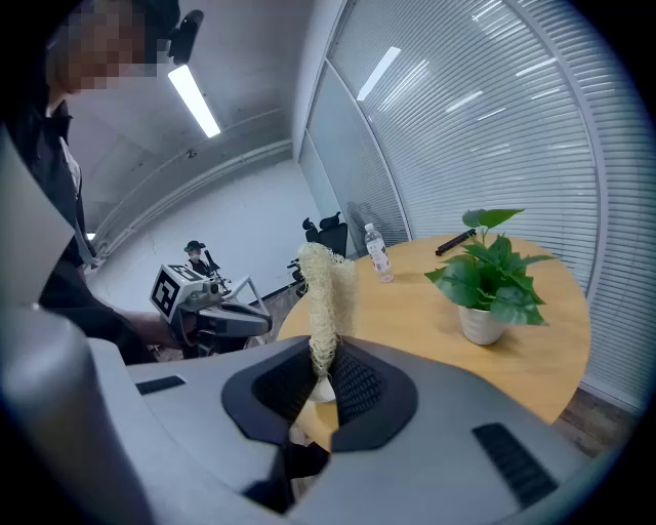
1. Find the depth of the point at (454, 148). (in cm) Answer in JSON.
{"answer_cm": 52.0}
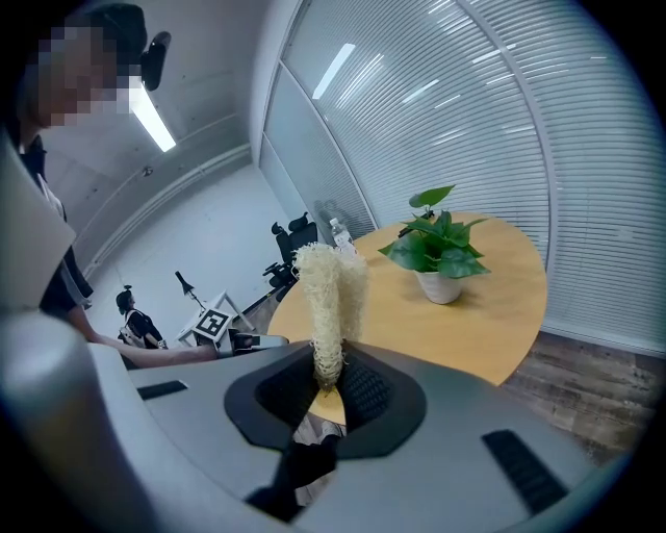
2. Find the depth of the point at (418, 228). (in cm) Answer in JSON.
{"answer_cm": 24.8}
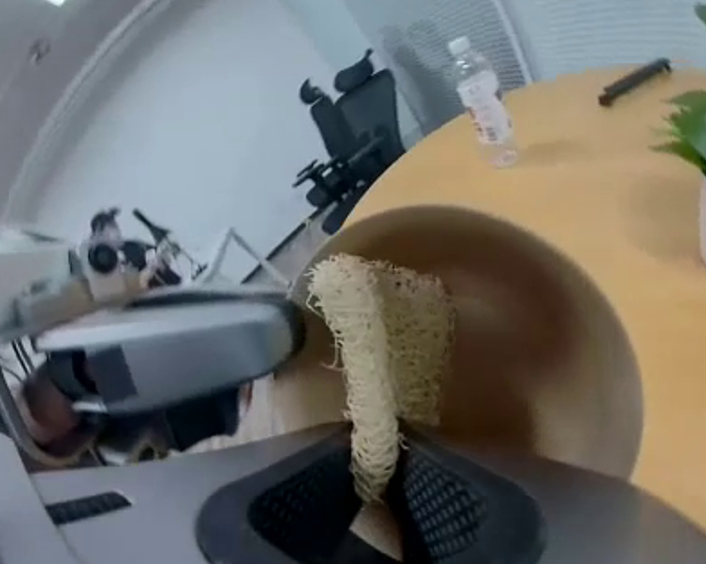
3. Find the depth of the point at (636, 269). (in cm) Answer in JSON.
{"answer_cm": 18.3}
